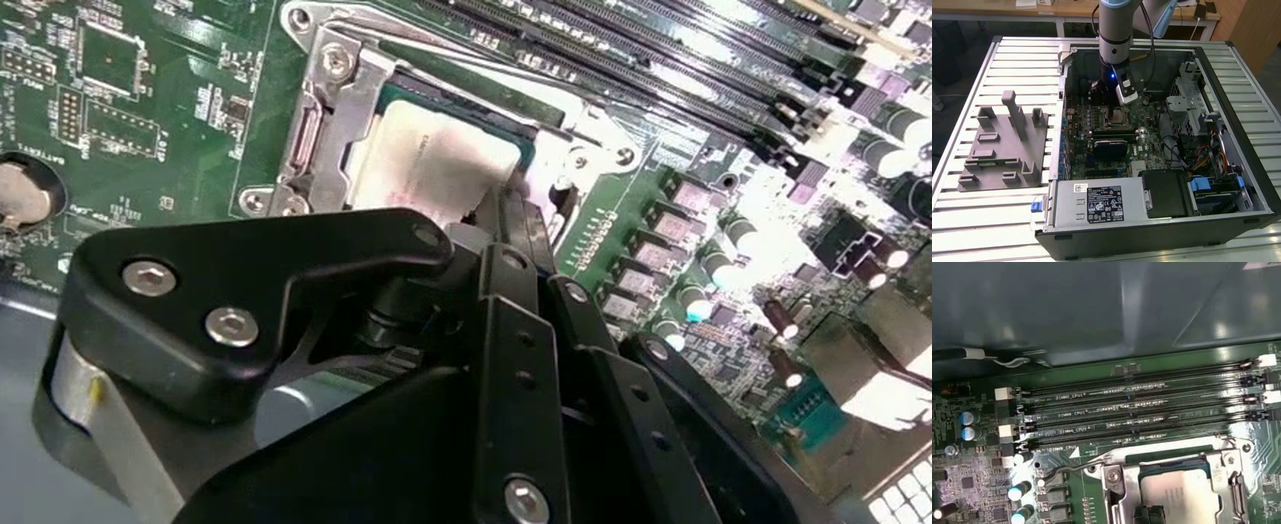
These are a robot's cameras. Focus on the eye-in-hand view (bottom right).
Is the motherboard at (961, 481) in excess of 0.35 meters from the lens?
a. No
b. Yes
a. No
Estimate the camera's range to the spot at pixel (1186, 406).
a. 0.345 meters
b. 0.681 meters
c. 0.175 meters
c. 0.175 meters
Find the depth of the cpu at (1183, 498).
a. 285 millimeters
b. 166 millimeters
b. 166 millimeters
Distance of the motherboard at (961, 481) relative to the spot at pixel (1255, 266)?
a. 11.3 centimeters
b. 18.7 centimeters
b. 18.7 centimeters
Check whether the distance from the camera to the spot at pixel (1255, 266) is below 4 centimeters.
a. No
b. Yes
a. No
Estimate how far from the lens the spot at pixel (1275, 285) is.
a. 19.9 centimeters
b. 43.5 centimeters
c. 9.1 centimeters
c. 9.1 centimeters
